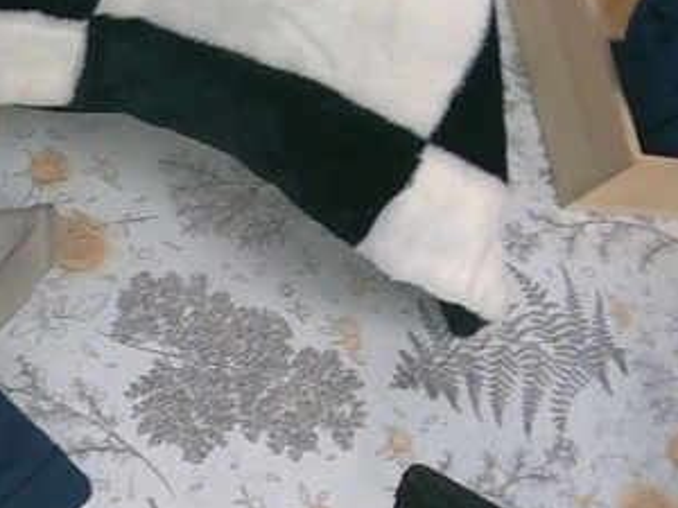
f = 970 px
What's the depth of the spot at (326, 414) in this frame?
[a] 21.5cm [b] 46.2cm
b
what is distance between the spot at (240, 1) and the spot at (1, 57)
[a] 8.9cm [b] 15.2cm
a
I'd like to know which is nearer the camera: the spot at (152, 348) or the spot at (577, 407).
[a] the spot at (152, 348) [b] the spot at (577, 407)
a
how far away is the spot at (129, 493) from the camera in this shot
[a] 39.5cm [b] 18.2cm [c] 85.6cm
a
